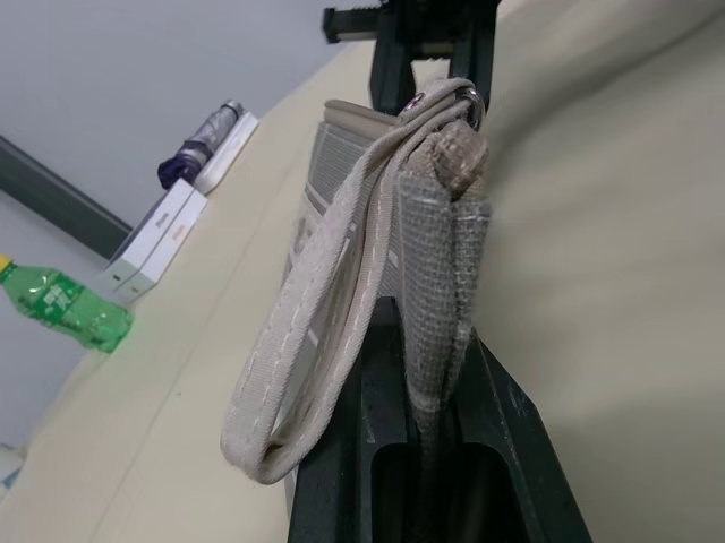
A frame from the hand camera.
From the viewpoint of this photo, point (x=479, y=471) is sixty millimetres away.
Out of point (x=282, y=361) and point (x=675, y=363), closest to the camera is point (x=282, y=361).
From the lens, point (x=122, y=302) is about six hundred twenty-one millimetres away.
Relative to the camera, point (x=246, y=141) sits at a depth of seven hundred seventy-one millimetres.
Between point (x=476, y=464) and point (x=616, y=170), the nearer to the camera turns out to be point (x=476, y=464).
